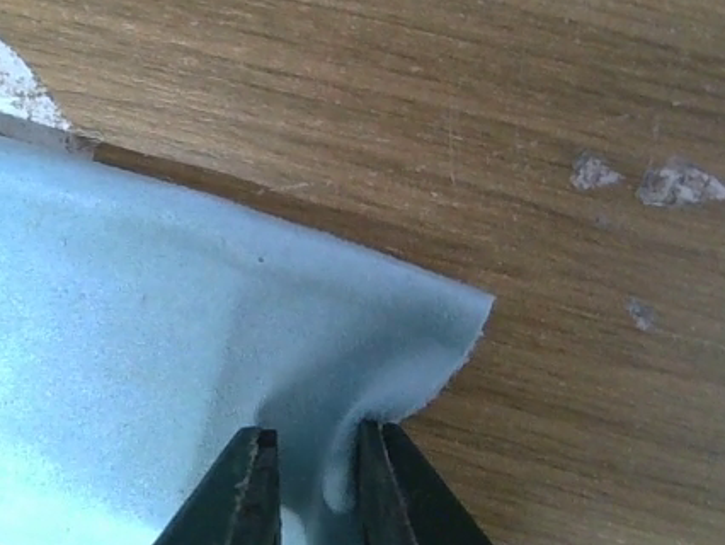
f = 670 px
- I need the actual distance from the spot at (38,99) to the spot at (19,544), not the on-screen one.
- about 7.2 cm
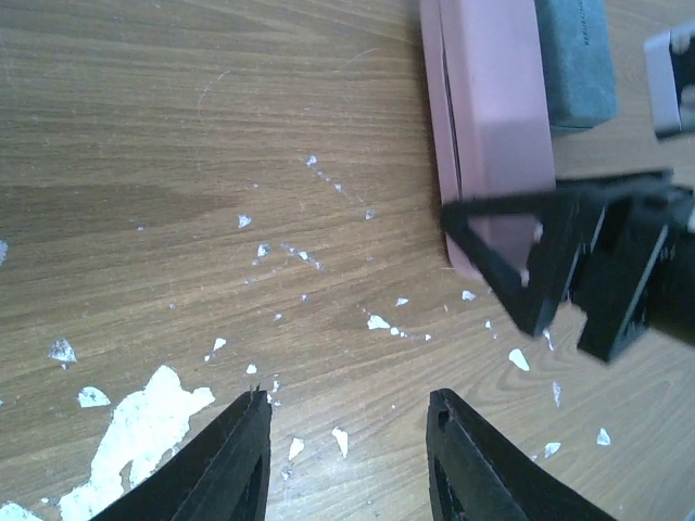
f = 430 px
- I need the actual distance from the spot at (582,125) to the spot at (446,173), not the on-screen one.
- about 13.1 cm
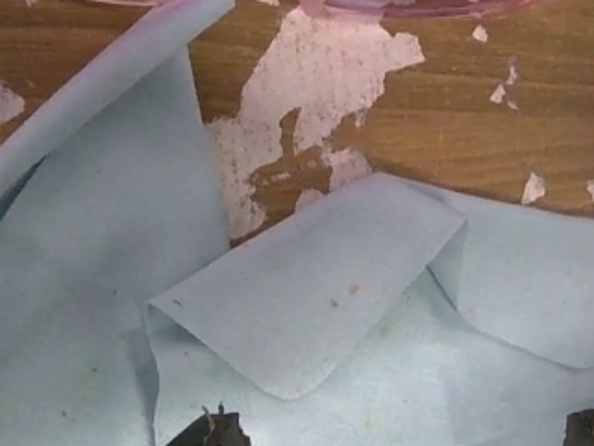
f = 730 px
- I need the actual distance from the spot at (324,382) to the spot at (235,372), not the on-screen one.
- about 2.2 cm
